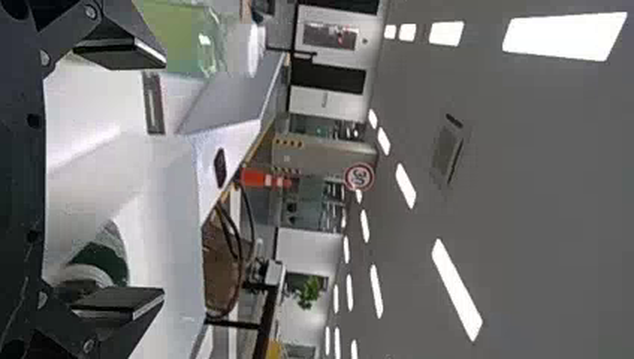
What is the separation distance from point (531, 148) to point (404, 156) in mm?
3458

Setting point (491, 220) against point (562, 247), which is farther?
point (491, 220)

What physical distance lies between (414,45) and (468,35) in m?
2.535

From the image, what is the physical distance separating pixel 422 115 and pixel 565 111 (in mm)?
3093

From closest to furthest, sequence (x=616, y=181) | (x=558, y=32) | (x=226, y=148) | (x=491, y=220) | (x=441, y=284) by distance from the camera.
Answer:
(x=226, y=148) → (x=616, y=181) → (x=558, y=32) → (x=491, y=220) → (x=441, y=284)

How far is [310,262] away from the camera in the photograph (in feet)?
37.740

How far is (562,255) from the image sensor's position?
6.846ft

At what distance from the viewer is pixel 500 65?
10.233 ft

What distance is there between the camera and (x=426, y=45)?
18.144 ft

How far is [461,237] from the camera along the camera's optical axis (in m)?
3.455

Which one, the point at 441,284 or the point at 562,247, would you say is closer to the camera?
the point at 562,247

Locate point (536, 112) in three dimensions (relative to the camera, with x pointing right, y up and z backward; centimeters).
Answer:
(170.9, 51.2, -250.8)

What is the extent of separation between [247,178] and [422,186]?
2.580m

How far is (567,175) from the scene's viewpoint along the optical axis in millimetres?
2125

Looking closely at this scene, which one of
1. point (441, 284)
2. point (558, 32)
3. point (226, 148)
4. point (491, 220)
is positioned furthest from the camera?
point (441, 284)

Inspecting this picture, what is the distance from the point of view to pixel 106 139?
0.375m

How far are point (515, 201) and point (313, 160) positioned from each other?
6.117 m

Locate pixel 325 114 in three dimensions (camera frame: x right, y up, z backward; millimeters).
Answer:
(267, 2187, -11075)

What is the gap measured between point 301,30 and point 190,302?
10.761 meters

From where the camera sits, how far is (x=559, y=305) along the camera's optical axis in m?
2.067

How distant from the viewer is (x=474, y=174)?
3340 mm

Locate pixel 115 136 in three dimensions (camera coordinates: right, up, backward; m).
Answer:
(-0.245, 0.051, -0.390)

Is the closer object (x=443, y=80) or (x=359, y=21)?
(x=443, y=80)
